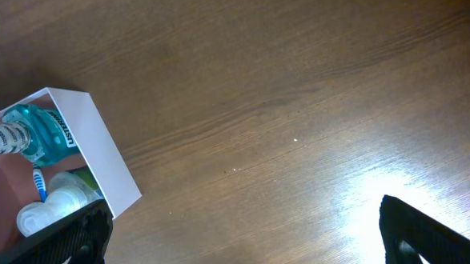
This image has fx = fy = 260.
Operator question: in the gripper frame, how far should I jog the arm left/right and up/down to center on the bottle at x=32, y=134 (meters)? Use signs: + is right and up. [-0.225, -0.062]
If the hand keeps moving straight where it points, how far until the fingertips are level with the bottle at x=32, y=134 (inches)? 7.0
